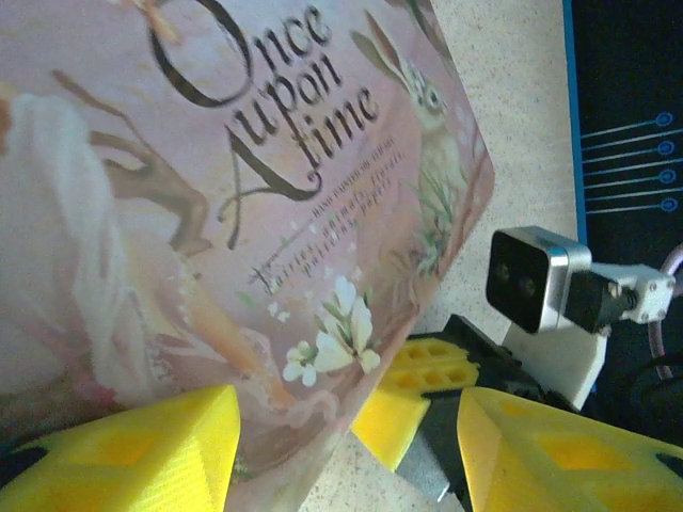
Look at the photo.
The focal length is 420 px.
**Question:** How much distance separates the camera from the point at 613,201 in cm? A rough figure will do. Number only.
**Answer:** 58

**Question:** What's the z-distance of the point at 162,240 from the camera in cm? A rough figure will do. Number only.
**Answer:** 9

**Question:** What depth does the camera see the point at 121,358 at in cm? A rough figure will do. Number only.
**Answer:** 9

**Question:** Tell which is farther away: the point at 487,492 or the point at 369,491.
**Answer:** point at 369,491

